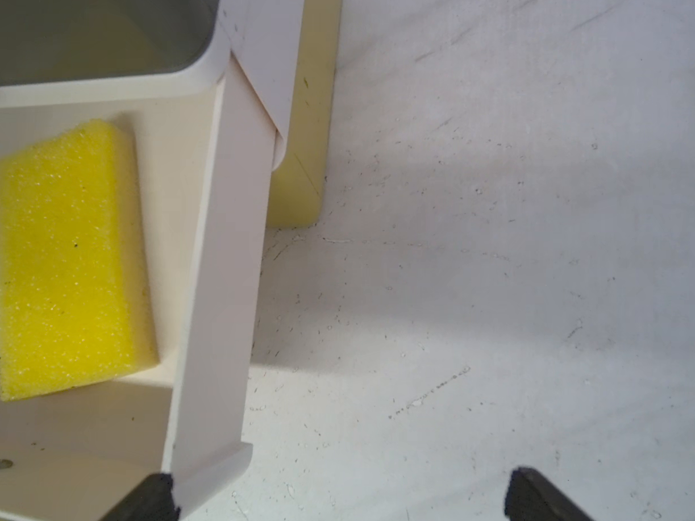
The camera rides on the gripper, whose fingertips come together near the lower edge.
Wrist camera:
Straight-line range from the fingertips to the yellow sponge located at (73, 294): 15.1 cm.
